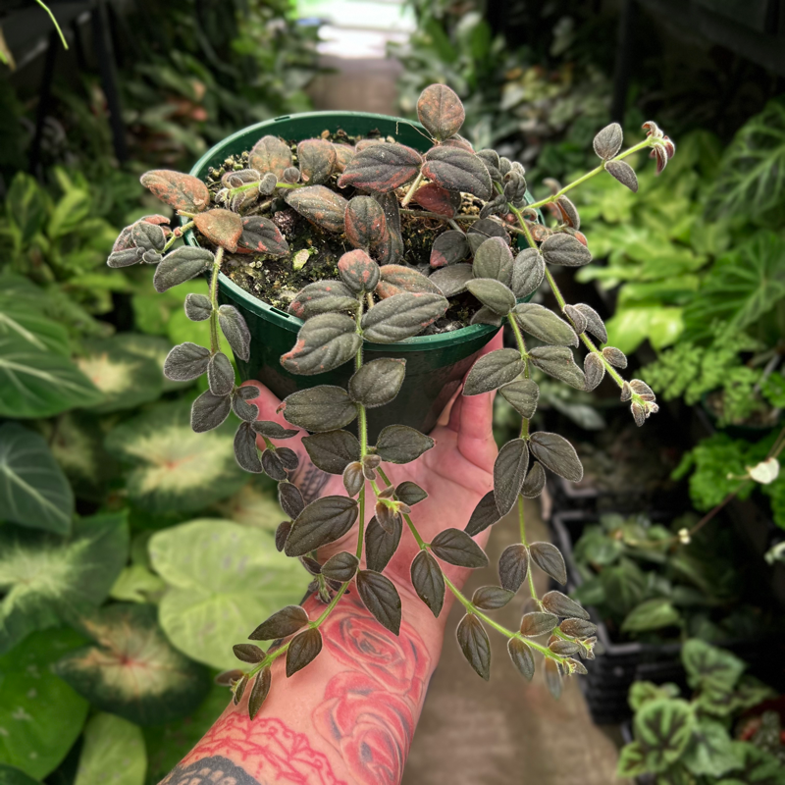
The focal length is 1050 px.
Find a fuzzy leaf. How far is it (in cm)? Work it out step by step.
Location: (382, 168)
Edge pixels: (339, 179), (421, 158)
Apparent span = √((421 − 339)² + (179 − 158)²) = 85 px
Real span ≈ 3.3 cm
Distance = focal length × real span ÷ apparent span = 1050 × 3.3 ÷ 85 = 40.8 cm
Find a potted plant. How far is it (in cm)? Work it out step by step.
Location: (369, 310)
Edge pixels: (330, 119), (482, 673)
Apparent span = √((482 − 330)² + (673 − 119)²) = 574 px
Real span ≈ 22.5 cm
Distance = focal length × real span ÷ apparent span = 1050 × 22.5 ÷ 574 = 41.2 cm
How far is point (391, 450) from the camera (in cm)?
38.8
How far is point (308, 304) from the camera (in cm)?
38.5
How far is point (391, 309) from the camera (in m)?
0.382
